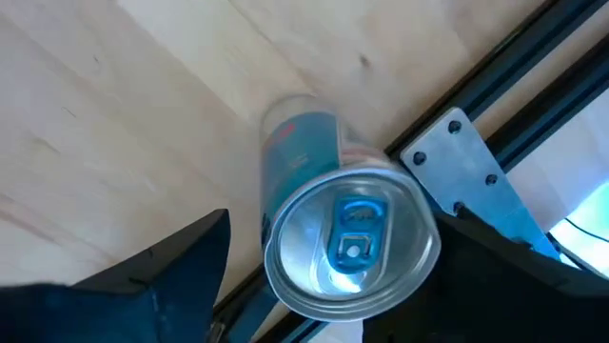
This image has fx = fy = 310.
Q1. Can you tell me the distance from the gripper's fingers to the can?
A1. The gap is 2.2 centimeters.

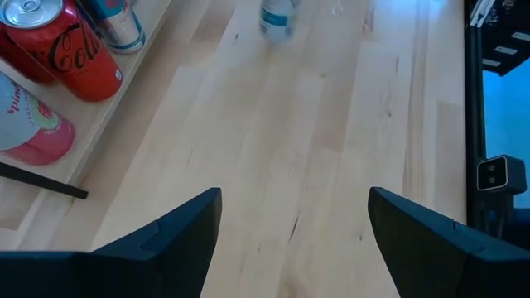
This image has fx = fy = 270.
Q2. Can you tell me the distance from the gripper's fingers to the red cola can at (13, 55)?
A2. The gap is 37.0 centimeters.

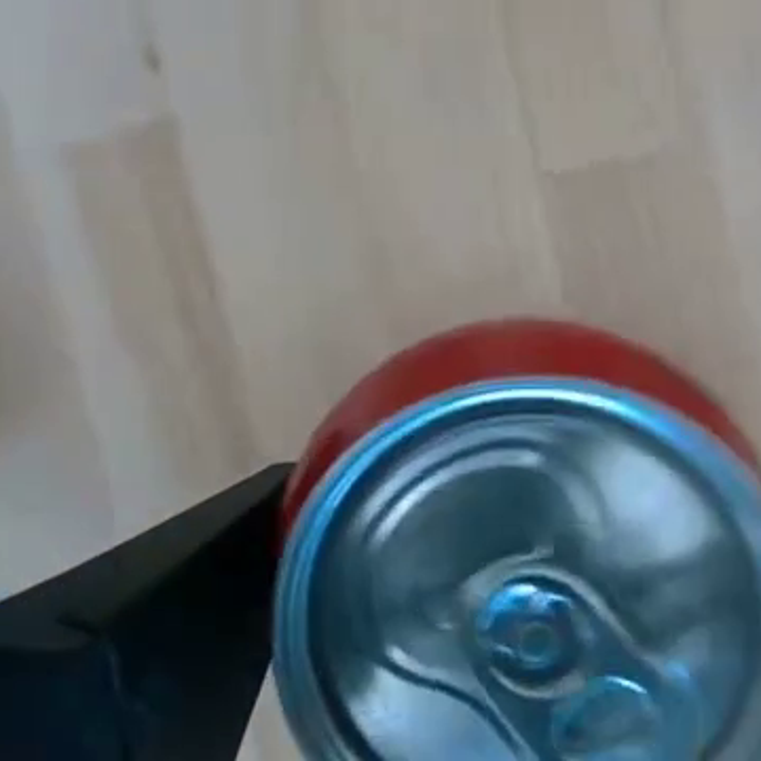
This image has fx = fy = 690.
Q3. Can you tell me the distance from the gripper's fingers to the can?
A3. The gap is 2.1 centimeters.

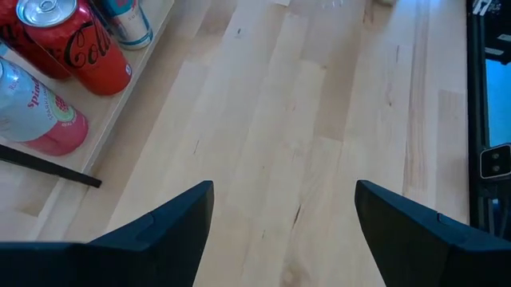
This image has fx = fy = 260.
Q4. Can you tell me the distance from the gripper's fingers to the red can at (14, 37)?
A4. The gap is 35.6 centimeters.

